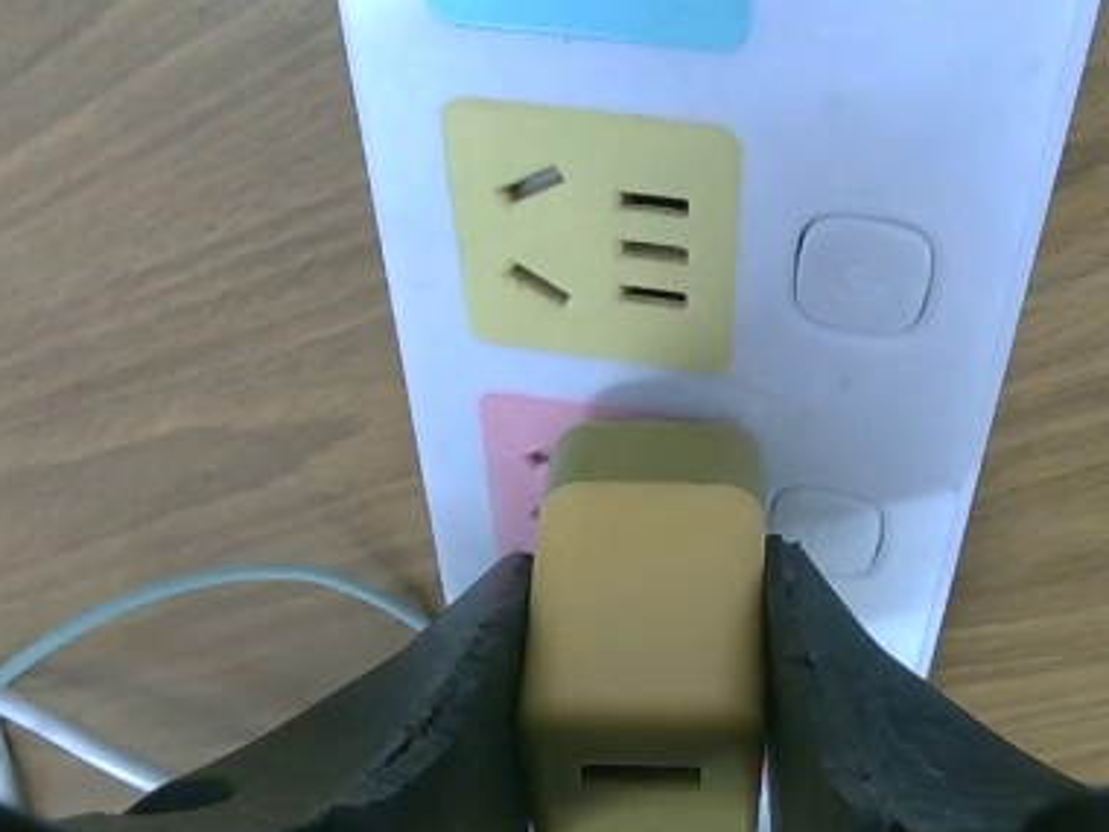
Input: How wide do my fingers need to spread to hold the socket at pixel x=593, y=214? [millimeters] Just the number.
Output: 30
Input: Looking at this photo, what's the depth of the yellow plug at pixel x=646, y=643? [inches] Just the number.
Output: 4.6
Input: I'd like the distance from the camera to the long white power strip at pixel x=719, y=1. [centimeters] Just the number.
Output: 10.2
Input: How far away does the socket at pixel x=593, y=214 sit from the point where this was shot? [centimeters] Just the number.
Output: 12.1
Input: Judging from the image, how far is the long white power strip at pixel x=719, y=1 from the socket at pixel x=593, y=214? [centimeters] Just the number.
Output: 2.7
